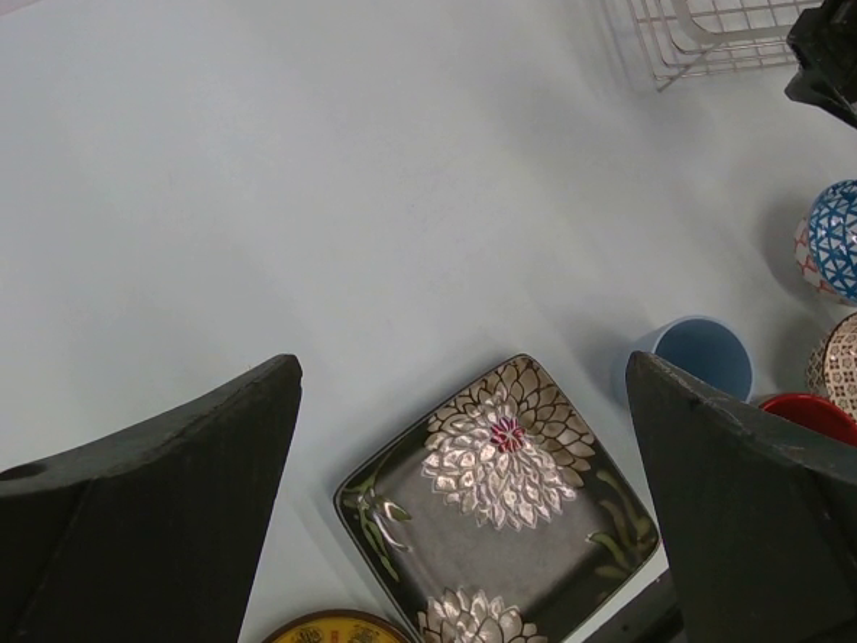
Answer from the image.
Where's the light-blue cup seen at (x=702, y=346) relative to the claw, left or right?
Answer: right
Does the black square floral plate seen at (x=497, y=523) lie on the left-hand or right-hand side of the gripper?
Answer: right
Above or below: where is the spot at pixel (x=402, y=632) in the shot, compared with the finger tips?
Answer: below
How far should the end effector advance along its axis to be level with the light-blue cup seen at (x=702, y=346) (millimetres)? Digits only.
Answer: 158
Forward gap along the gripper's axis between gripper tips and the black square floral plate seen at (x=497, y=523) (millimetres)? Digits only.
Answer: 64
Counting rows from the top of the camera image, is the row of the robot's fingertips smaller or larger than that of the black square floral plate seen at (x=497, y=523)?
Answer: smaller
